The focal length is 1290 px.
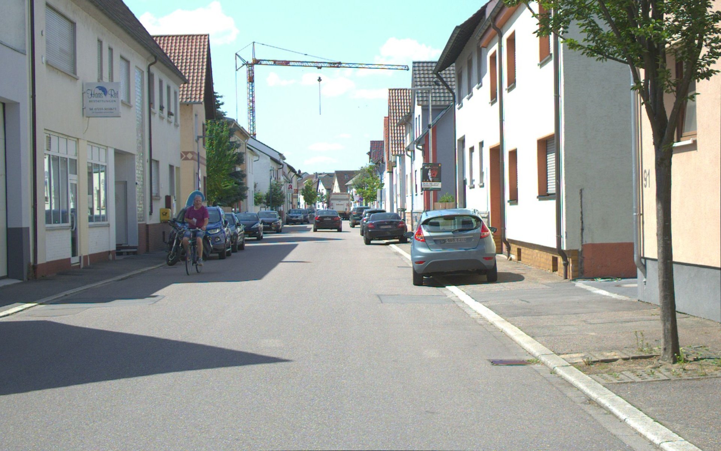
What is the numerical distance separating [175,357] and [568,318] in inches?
249

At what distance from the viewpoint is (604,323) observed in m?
16.5

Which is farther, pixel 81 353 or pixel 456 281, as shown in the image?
pixel 456 281

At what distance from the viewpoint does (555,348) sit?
544 inches

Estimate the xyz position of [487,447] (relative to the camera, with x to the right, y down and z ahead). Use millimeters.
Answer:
(834, 1448, 8272)

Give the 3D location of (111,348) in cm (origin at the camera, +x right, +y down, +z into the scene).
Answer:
(-272, 140, 1415)

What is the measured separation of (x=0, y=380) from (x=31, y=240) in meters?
15.7

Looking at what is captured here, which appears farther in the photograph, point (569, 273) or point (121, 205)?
point (121, 205)

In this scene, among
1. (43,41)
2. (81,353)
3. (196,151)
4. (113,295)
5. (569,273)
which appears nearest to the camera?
(81,353)

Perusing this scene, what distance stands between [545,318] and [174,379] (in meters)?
7.46

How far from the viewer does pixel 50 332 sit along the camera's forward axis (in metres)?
16.4

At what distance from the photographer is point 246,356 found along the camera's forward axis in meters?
13.2

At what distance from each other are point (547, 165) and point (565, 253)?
2479mm

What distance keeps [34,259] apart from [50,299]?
5.18 metres

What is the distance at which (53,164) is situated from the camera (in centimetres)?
2883

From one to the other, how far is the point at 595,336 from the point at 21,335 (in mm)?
7059

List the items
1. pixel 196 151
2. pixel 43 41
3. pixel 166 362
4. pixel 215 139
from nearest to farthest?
pixel 166 362
pixel 43 41
pixel 196 151
pixel 215 139

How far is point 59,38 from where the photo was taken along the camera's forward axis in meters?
30.0

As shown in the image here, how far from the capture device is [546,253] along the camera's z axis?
29.1 m

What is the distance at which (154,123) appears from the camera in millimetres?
44599

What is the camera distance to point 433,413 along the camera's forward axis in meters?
9.77

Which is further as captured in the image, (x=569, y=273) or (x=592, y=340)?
(x=569, y=273)

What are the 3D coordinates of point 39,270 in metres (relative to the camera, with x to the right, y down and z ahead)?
(-6.77, 1.04, 27.41)
